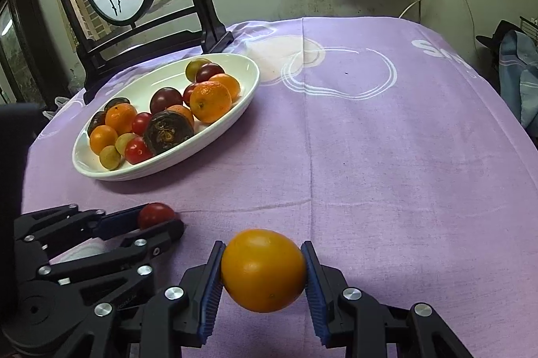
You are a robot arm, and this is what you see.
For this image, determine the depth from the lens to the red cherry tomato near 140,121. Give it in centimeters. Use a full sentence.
From the viewpoint of this photo, the red cherry tomato near 140,121 is 24.0 centimeters away.
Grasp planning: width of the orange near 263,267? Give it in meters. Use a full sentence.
For the orange near 263,267, the width is 0.037 meters.
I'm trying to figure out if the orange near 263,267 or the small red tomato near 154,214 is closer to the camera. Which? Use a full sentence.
Looking at the orange near 263,267 and the small red tomato near 154,214, the camera sits closer to the orange.
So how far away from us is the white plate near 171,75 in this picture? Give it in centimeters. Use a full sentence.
The distance from the camera to the white plate near 171,75 is 34.5 centimeters.
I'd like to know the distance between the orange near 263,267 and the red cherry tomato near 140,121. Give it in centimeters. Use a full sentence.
A straight line from the orange near 263,267 to the red cherry tomato near 140,121 would be 22.6 centimeters long.
